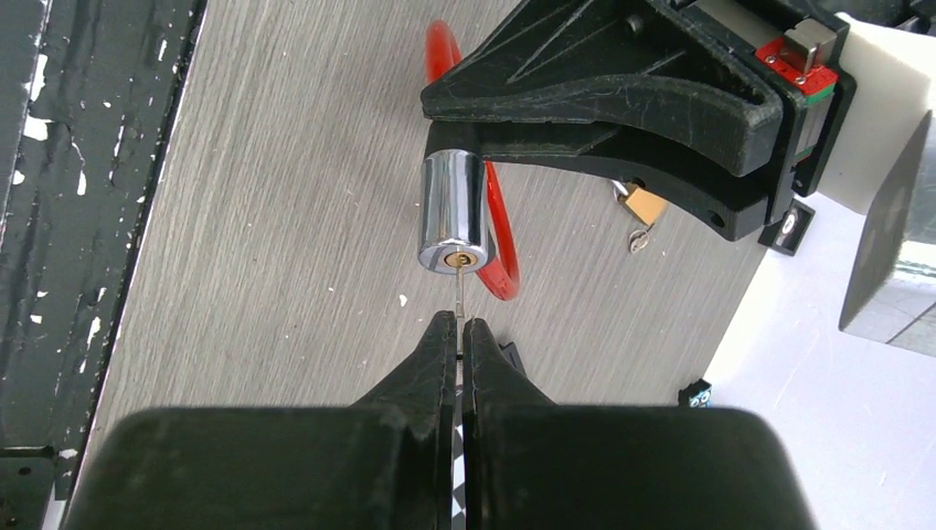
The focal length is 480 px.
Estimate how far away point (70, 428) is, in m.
0.317
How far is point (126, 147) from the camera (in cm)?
28.1
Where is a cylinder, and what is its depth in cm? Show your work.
Position in the image: (456, 247)
Edges: (456, 149), (456, 271)
Size in the image = 271 - 149 = 122 px
Real size ≈ 4.4 cm
Depth = focal length × real size / size in the image = 480 × 4.4 / 122 = 17.3 cm
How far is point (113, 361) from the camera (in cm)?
31.6
